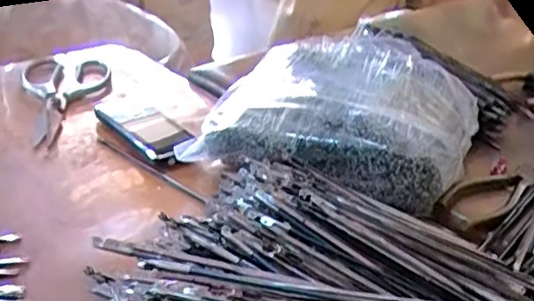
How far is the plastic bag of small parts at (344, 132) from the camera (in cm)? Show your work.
Opposite edges: (223, 93), (469, 149)
Actual size ≈ 24.1 cm
Size in the image = √((469 − 223)² + (149 − 93)²) = 252 px
Focal length ≈ 560 px
Distance = focal length × actual size ÷ size in the image = 560 × 24.1 ÷ 252 = 53.6 cm
